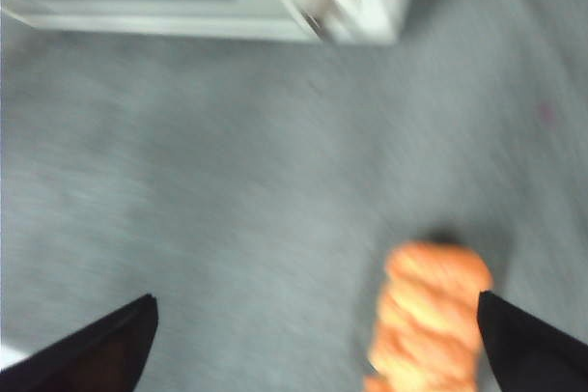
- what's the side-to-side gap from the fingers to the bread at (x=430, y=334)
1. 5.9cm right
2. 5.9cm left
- 1.
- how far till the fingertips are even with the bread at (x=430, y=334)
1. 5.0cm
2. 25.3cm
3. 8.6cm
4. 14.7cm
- 3.
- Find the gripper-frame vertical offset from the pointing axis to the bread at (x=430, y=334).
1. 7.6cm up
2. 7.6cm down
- 2.
